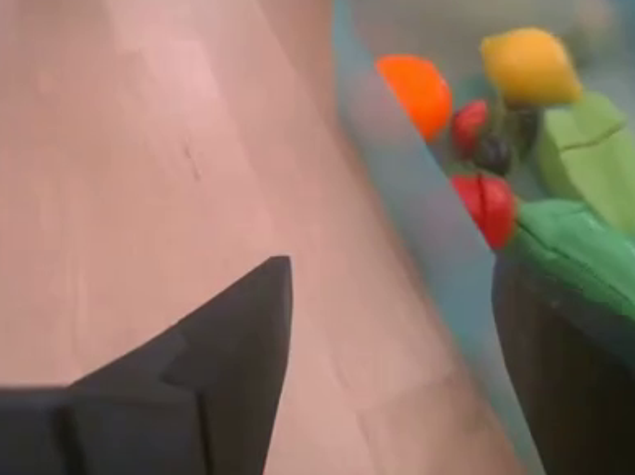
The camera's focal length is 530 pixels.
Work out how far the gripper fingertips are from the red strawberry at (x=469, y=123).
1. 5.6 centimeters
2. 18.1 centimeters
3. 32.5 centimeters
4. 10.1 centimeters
2
